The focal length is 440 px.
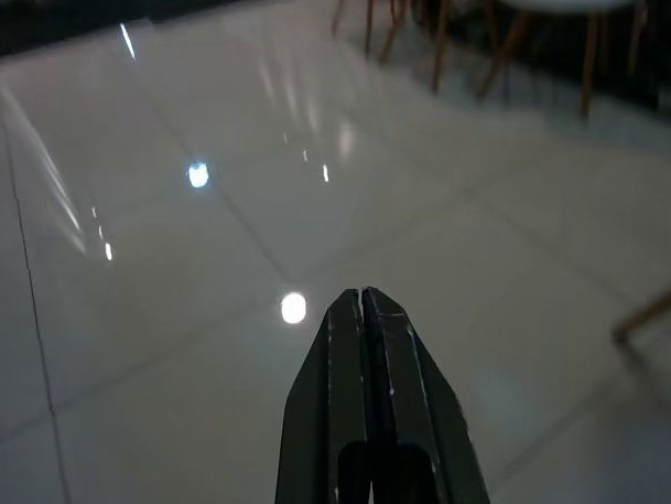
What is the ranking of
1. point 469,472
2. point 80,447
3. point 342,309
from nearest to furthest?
point 469,472, point 342,309, point 80,447

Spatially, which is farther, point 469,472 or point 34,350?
point 34,350

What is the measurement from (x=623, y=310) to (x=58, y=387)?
1.226 m

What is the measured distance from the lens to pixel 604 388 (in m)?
0.851

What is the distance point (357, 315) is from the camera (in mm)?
94

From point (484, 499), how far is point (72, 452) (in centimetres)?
97.8

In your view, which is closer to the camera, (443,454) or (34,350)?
(443,454)

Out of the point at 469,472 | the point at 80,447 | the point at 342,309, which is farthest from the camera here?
the point at 80,447

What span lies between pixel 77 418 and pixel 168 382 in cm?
18.6

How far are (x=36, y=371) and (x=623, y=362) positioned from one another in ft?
4.050

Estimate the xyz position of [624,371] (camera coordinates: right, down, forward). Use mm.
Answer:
(582, 240, 869)

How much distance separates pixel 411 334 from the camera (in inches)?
3.39

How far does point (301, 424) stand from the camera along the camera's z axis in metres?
0.073

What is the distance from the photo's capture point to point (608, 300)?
3.171ft

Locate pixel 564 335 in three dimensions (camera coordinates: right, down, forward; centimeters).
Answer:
(48.5, 17.7, 91.4)

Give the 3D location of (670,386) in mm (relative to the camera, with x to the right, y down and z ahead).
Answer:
(661, 265, 850)

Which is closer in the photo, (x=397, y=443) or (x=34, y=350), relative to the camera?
(x=397, y=443)

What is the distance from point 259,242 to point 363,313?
1.086 m

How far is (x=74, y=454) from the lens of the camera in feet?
2.653

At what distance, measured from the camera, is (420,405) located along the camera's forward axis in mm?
72

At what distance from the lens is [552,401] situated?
2.751 feet

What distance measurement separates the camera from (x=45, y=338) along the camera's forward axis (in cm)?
96.7
